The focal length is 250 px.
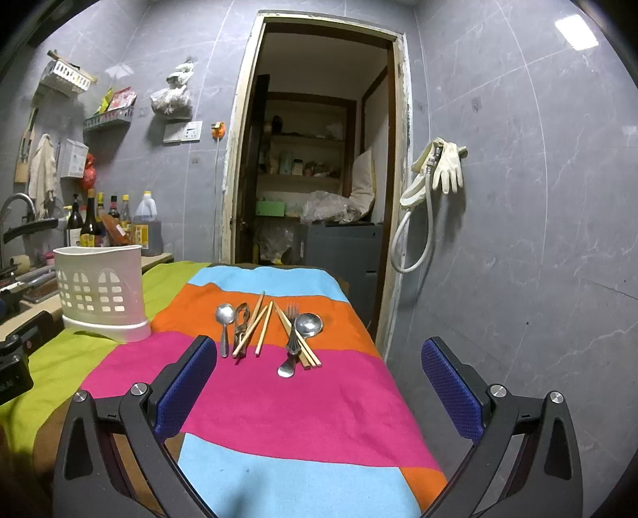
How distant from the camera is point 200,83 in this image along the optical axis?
0.739 metres

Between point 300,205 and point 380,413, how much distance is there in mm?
2112

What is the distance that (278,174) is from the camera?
2080 mm

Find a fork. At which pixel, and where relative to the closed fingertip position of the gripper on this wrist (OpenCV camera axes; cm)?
[293, 331], offset (-3.4, 5.7, 21.4)

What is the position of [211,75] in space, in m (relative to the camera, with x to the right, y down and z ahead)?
(-0.447, -0.814, 0.740)

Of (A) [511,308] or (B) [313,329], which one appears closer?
(B) [313,329]

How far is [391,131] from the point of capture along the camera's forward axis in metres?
0.999

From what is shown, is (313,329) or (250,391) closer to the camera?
(250,391)

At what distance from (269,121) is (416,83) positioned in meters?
1.520

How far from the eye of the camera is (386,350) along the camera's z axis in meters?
1.109

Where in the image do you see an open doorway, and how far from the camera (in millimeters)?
(315, 159), 2127 millimeters

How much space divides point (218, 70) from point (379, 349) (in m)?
1.505

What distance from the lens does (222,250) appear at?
0.917m

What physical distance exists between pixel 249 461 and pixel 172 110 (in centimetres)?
106.5

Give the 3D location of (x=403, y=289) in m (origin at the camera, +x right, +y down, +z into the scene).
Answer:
(0.386, 0.105, 1.043)

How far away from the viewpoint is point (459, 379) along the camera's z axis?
0.071 m

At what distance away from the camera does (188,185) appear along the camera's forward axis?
32.94 inches

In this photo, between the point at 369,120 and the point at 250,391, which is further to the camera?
the point at 369,120

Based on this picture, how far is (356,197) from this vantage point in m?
1.799
